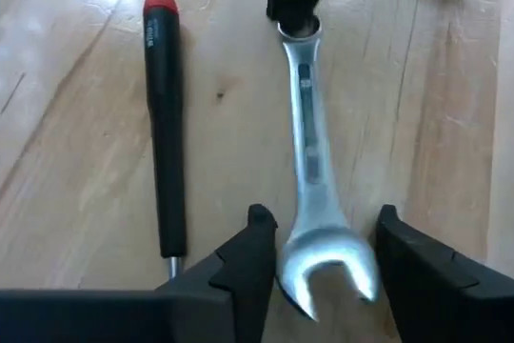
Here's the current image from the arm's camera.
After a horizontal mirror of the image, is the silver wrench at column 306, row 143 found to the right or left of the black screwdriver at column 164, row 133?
Left.
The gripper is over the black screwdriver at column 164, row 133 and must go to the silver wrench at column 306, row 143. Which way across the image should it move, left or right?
Right.
